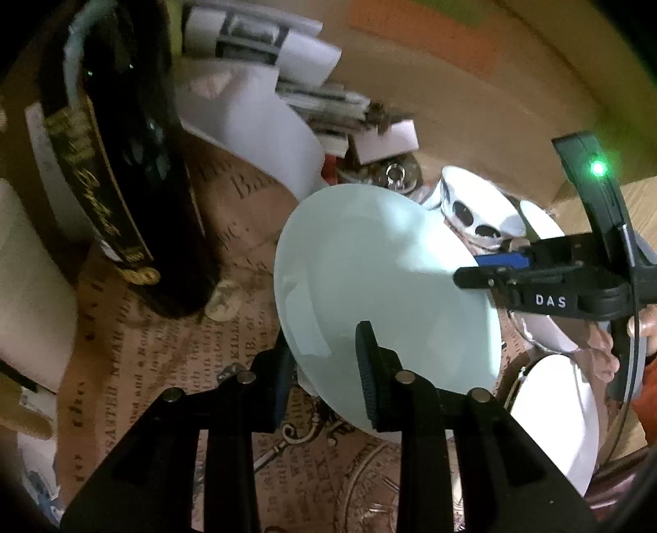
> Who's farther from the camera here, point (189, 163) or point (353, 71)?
point (353, 71)
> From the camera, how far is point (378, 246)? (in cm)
16.6 cm
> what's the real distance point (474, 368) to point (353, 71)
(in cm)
31.8 cm
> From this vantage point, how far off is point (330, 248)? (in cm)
15.0 cm
